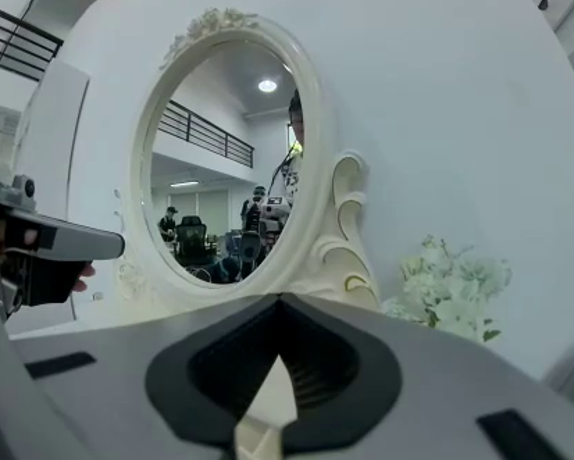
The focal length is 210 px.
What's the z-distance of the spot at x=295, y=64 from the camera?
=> 11 inches
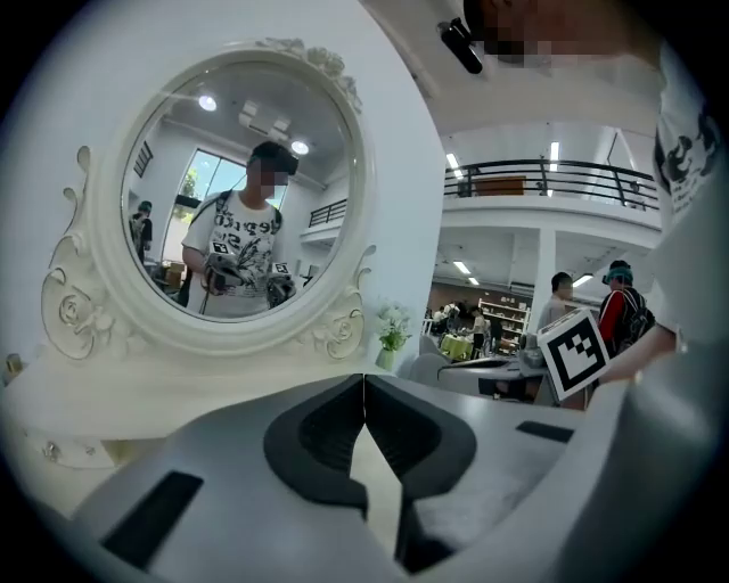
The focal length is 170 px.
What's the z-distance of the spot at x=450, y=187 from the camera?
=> 111 inches
